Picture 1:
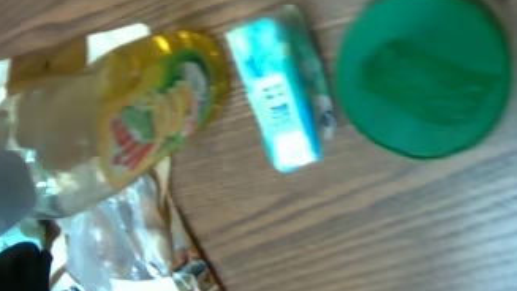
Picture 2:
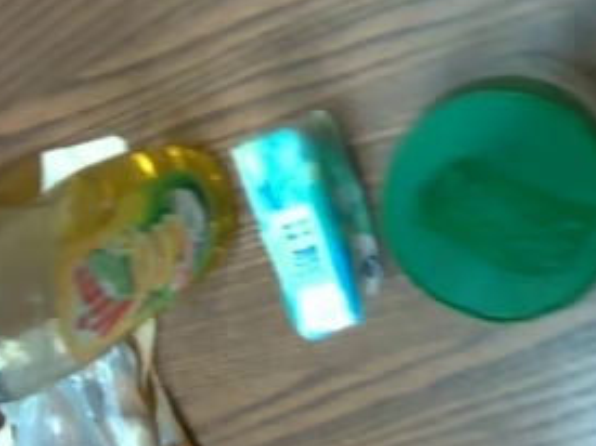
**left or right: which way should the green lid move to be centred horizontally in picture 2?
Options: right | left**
left

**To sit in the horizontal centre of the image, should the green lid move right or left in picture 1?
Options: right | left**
left

